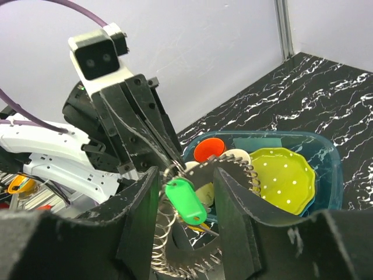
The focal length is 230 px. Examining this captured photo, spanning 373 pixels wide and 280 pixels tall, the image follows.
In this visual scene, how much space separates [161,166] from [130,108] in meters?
0.069

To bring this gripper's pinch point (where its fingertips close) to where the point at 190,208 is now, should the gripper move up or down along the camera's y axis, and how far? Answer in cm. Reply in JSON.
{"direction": "down", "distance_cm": 3.5}

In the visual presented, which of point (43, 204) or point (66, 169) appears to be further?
point (43, 204)

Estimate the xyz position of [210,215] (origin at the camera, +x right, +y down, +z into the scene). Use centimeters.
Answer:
(5.1, 17.3, 54.2)

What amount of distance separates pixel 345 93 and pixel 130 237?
0.767 m

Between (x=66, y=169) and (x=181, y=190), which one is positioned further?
(x=66, y=169)

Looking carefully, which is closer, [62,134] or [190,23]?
[62,134]

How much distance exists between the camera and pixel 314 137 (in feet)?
1.632

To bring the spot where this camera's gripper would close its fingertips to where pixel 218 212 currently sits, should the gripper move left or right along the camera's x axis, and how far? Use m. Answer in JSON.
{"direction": "right", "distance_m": 0.018}

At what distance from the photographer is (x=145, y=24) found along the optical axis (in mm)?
667

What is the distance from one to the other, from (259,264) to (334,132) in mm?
632

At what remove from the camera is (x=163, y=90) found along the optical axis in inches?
31.61

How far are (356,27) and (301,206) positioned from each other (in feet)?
1.783

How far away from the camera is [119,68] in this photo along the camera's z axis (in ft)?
0.850

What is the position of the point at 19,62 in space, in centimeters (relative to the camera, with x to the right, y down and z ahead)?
(-44.3, -20.9, 59.1)

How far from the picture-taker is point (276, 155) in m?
0.567

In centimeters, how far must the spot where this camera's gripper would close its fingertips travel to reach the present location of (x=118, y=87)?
13.7

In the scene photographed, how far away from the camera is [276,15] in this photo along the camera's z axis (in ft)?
2.668

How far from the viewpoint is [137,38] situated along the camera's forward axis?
0.678 metres

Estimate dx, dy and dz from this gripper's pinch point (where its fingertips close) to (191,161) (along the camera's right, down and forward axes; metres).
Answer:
(0.009, 0.032, 0.477)

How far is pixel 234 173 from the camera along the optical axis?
0.713 feet

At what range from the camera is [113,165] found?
0.374 metres

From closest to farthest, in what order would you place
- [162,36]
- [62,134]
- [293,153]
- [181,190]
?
[181,190]
[62,134]
[293,153]
[162,36]

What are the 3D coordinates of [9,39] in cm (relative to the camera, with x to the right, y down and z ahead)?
(-44.3, -25.4, 55.9)

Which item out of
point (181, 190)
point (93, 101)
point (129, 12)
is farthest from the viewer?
point (129, 12)

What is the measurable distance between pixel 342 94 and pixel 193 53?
1.559ft

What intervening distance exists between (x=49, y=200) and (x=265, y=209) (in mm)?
1004
